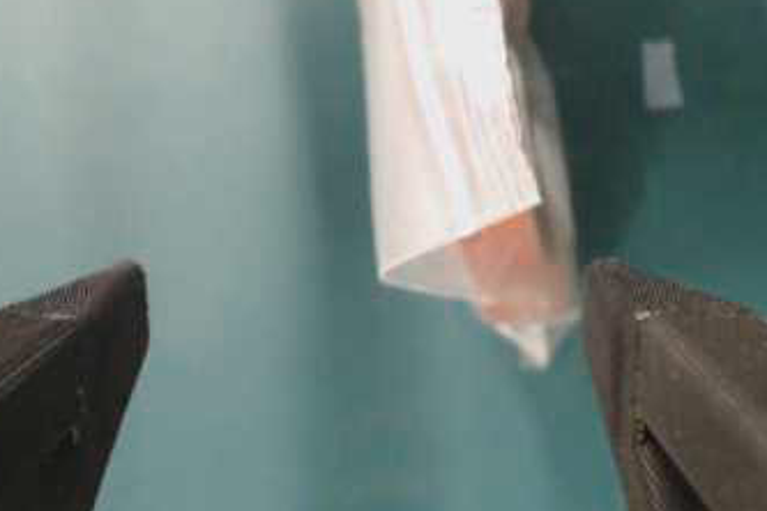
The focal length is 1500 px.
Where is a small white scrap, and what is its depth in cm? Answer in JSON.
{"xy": [662, 74], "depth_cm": 39.1}
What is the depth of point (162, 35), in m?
0.42
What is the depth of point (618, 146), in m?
0.39
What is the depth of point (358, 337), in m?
0.39
